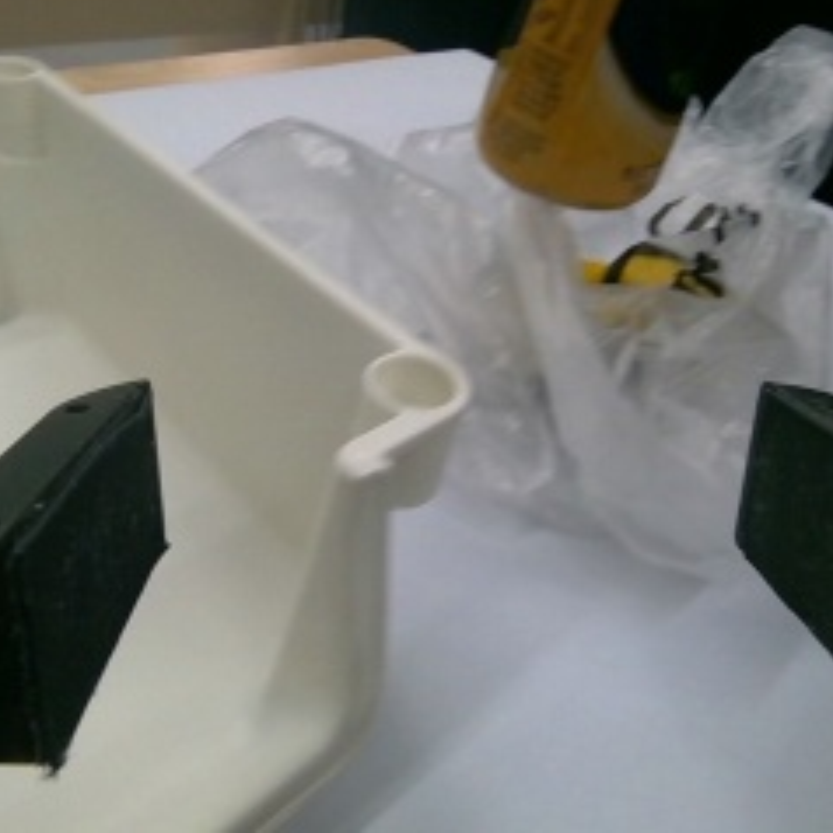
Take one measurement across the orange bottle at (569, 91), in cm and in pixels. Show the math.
Actual span ~ 5.3 cm
Edges: (499, 68), (672, 126)
Span in the image = sqrt((672 - 499)**2 + (126 - 68)**2) = 182 px
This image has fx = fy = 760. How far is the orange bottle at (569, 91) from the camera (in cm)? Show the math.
Distance = focal length * actual span / span in the image = 760 * 5.3 / 182 = 22.1 cm
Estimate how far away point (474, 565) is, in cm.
20.8
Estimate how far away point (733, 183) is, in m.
0.350
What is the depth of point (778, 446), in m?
0.095
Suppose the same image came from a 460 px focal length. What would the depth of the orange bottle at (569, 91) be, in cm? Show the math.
Distance = focal length * actual span / span in the image = 460 * 5.3 / 182 = 13.4 cm
